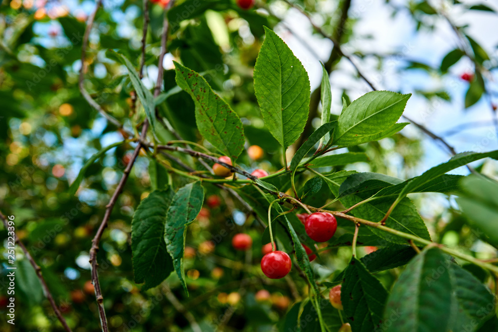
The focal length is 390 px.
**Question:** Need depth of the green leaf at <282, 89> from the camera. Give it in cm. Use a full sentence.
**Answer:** The distance between the lens and the green leaf at <282, 89> is 23.2 centimeters.

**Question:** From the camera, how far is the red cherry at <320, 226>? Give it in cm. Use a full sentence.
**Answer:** The camera sees the red cherry at <320, 226> at a depth of 21.8 centimeters.

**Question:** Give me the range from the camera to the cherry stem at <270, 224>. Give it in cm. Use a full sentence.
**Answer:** Seen from the camera, the cherry stem at <270, 224> lies at a depth of 22.4 centimeters.

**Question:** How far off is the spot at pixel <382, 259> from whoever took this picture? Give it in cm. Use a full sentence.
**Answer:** The picture puts the spot at pixel <382, 259> at a depth of 22.9 centimeters.

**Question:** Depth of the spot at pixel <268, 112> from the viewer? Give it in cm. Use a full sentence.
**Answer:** The scene depth at the spot at pixel <268, 112> is 23.6 centimeters.

